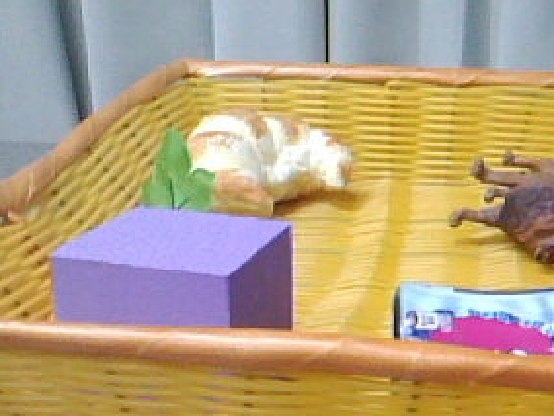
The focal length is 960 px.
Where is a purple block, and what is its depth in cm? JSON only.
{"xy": [172, 268], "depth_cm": 29.1}
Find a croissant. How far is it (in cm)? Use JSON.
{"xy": [264, 157], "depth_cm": 52.4}
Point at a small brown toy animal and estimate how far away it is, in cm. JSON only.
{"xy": [535, 206], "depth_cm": 47.3}
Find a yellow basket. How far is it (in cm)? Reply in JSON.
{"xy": [289, 395], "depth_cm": 26.0}
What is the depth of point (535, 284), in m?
0.462
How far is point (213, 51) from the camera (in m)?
0.746
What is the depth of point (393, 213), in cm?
55.0
